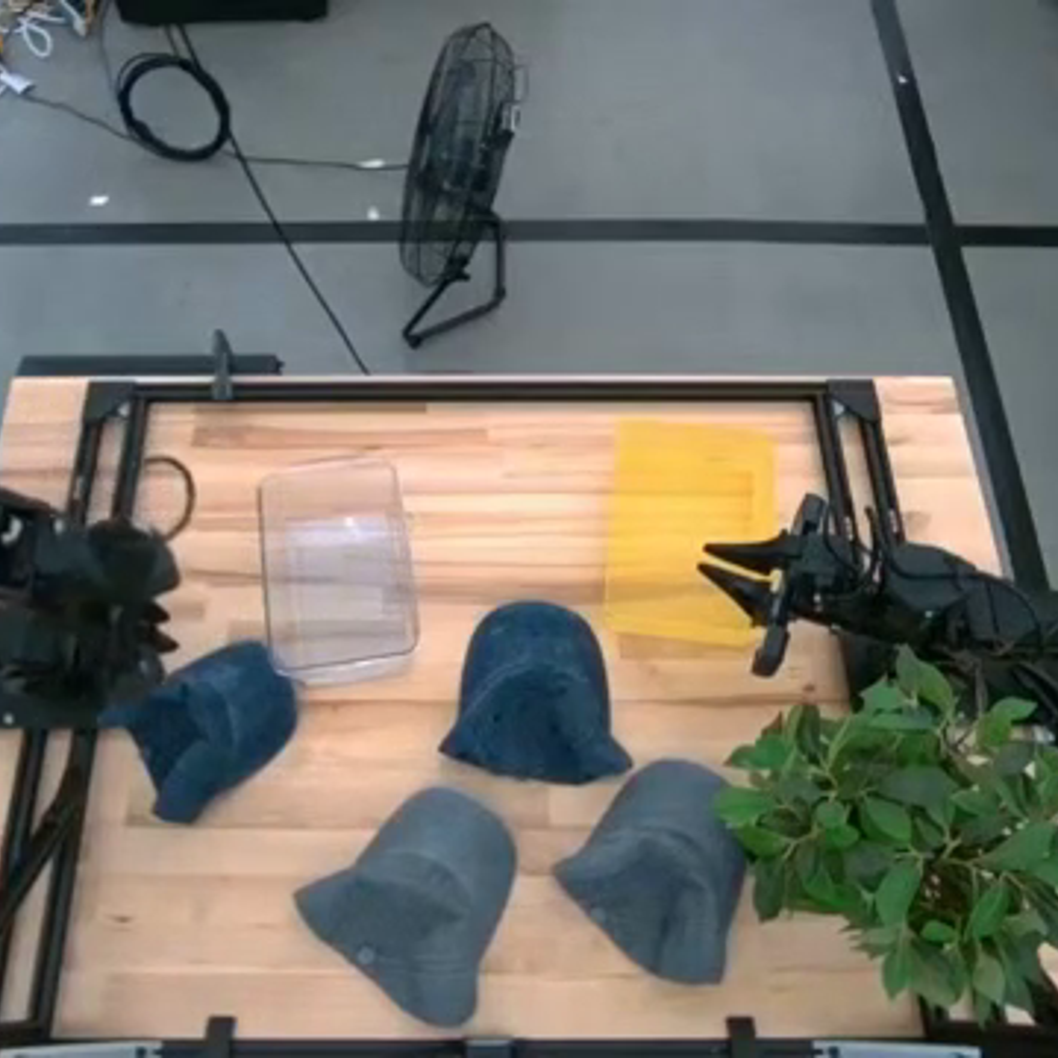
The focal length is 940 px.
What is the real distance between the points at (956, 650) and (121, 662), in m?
0.73
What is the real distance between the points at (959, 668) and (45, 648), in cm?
88.6
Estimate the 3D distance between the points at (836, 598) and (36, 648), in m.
0.74
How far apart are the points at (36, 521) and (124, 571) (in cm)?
8.2
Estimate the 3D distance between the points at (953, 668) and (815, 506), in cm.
20.8
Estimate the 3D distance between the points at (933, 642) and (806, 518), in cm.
17.2
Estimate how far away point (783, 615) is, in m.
0.89
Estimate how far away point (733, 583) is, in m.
0.90
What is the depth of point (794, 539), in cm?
90.4
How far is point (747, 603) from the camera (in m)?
0.91
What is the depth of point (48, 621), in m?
0.80
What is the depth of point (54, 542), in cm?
72.2
